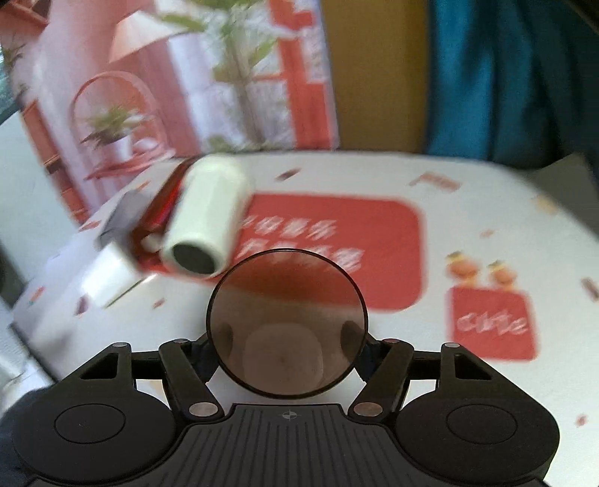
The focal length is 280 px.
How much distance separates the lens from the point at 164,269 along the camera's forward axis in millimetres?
320

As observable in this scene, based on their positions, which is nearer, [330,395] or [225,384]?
[330,395]

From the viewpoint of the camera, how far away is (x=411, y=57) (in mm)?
349

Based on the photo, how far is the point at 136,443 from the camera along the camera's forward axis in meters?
0.041

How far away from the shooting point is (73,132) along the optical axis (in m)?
0.729

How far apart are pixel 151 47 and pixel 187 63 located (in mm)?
129

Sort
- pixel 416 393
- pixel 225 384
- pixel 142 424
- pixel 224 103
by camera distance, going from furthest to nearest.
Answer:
pixel 224 103 → pixel 225 384 → pixel 416 393 → pixel 142 424

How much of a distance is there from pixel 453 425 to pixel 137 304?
0.319 m

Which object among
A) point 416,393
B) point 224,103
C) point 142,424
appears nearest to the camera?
point 142,424

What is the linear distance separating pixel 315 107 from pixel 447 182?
41.8 centimetres

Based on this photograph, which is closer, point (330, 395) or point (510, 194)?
point (330, 395)

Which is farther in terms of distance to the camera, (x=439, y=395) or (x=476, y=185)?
(x=476, y=185)

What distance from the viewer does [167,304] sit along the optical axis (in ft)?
0.922

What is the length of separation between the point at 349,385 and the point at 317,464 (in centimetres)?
16.6

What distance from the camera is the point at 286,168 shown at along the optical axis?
458mm

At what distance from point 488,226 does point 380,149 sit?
13.63 inches

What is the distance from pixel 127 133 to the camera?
73.8 centimetres

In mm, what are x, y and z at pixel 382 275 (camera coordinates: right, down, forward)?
(93, 14, 261)

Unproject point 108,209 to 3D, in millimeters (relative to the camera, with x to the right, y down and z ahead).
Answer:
(-381, -112, 505)

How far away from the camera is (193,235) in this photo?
255 millimetres

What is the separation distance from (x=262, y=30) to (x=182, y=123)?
35.8cm

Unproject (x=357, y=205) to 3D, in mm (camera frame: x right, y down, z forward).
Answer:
(92, -73, 349)

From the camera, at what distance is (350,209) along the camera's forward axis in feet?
1.126
